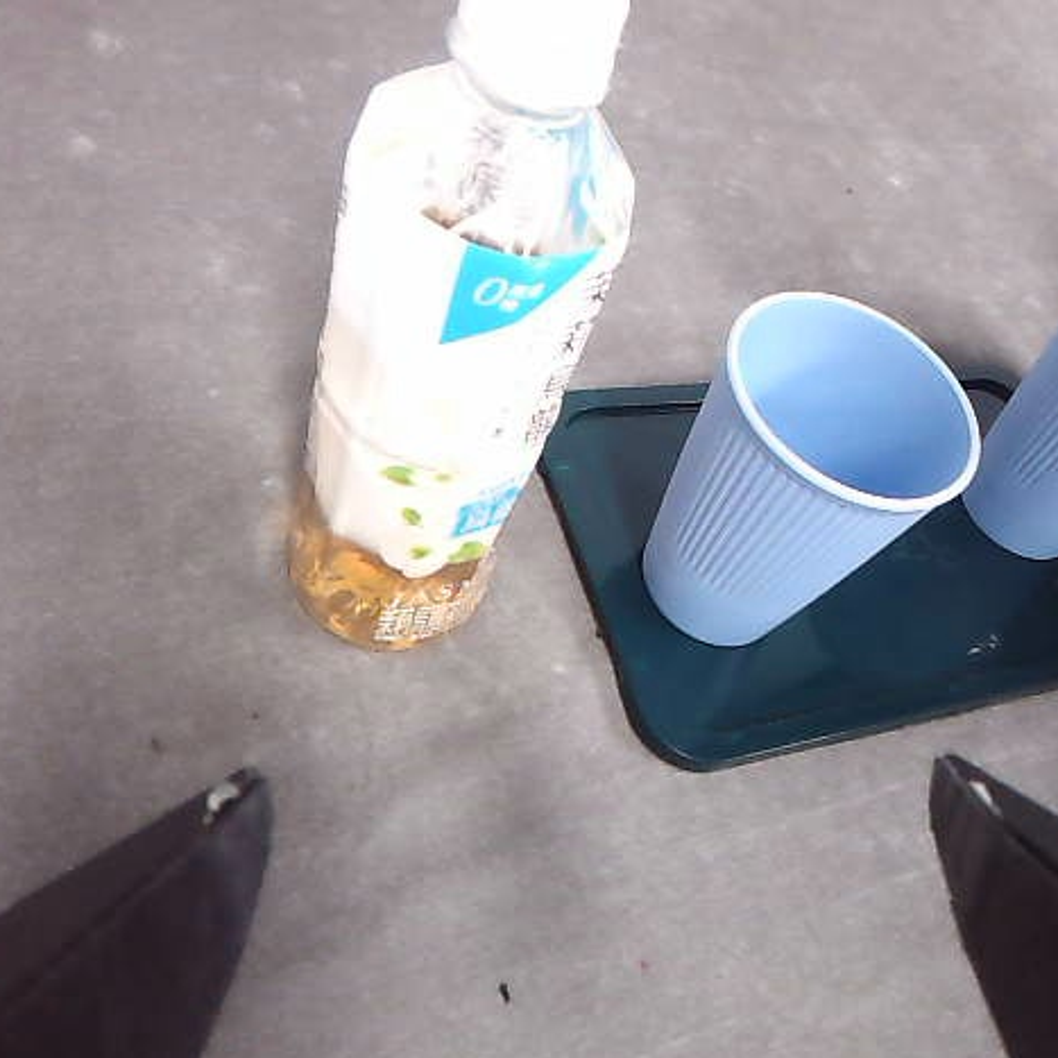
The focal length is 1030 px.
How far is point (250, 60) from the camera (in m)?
0.472
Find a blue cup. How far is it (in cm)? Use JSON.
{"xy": [837, 431], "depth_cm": 35.0}
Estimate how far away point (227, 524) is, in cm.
34.4
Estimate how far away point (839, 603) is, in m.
0.398
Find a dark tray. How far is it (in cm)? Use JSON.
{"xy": [945, 624], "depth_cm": 41.0}
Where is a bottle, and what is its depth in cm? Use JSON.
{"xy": [483, 225], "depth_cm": 20.2}
